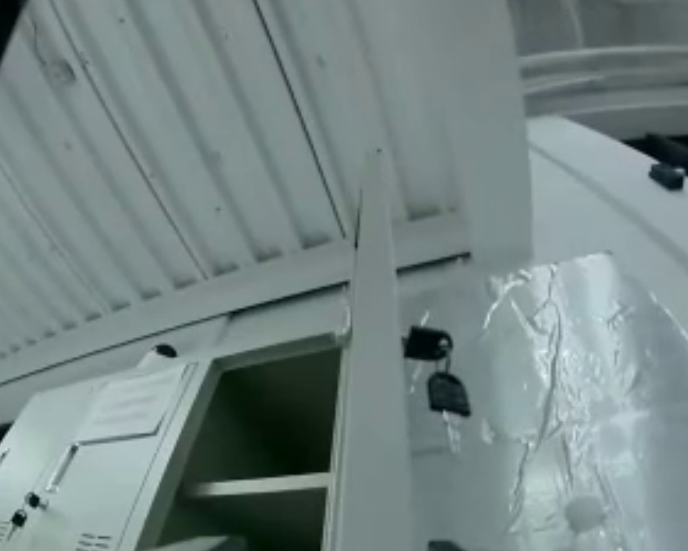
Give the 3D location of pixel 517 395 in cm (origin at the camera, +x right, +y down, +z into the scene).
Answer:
(22.5, 14.6, 43.1)

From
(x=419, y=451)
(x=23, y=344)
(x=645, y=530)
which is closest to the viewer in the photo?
(x=645, y=530)

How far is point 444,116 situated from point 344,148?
443 millimetres

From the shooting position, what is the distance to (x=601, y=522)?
262 mm

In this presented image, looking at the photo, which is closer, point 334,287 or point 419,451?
point 419,451

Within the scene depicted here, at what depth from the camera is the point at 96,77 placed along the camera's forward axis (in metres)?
1.338

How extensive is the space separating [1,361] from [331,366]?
126.04 inches

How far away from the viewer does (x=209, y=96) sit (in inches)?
55.34

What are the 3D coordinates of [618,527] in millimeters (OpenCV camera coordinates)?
(267, 225, 251)

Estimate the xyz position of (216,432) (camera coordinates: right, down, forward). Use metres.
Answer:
(-0.209, 0.249, 0.544)

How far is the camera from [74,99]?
1.376 metres

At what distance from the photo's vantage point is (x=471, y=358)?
511mm

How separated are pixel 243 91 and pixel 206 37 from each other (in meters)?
0.247

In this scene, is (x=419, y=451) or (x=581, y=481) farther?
(x=419, y=451)

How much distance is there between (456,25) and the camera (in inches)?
40.75

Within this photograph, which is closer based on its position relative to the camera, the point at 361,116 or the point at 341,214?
the point at 361,116

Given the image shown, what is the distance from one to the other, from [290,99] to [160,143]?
1.913 ft

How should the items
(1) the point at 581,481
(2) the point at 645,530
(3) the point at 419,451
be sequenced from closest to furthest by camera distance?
1. (2) the point at 645,530
2. (1) the point at 581,481
3. (3) the point at 419,451

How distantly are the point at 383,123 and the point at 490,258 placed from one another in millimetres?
667

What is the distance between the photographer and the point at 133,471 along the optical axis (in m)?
0.438

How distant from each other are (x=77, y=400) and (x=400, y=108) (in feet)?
4.606

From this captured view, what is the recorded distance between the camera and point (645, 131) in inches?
112.49

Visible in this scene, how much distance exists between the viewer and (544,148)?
231.7 cm
